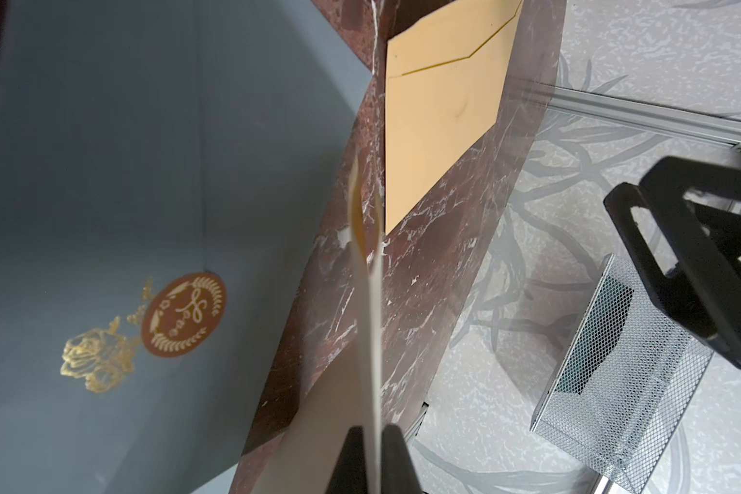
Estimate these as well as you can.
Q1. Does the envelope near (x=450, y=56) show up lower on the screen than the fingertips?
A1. No.

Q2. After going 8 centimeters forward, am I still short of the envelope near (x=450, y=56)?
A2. yes

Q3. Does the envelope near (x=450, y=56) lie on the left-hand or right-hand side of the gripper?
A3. Right for the envelope near (x=450, y=56).

